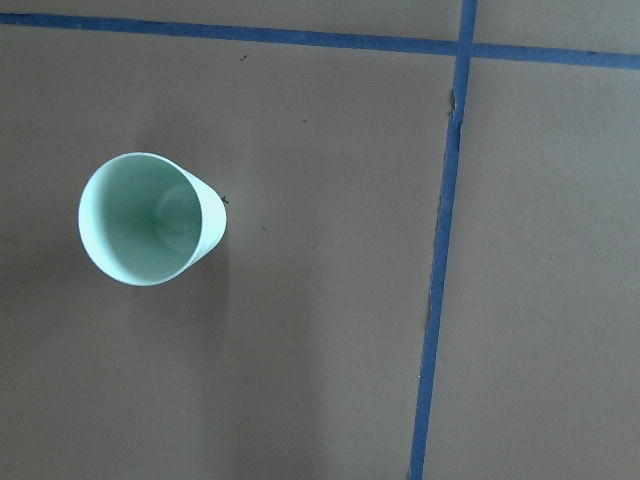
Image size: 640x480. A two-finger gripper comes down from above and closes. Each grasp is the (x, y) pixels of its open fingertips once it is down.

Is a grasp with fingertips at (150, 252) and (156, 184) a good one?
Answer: No

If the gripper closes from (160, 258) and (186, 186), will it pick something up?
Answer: No

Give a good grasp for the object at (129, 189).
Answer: [[150, 147], [159, 289]]

